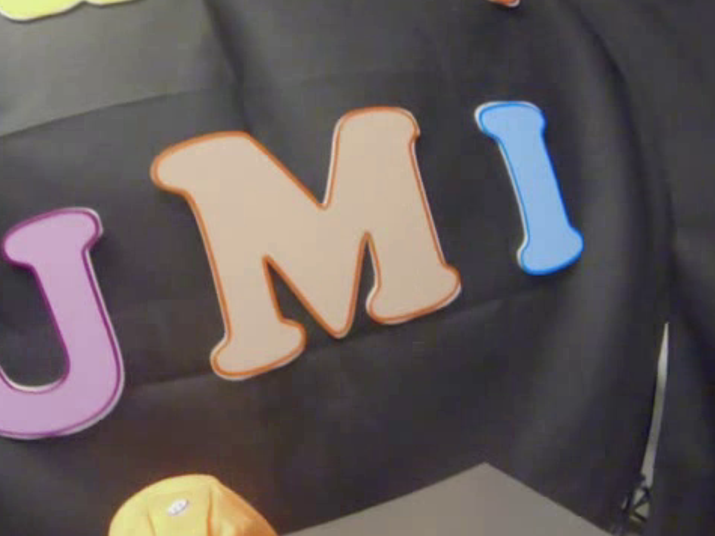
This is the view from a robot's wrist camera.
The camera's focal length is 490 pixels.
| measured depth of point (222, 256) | 50.5 cm |
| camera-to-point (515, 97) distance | 68.0 cm |
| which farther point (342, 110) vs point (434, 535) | Point (342, 110) |
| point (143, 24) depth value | 51.3 cm |
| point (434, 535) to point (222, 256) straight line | 37.0 cm |
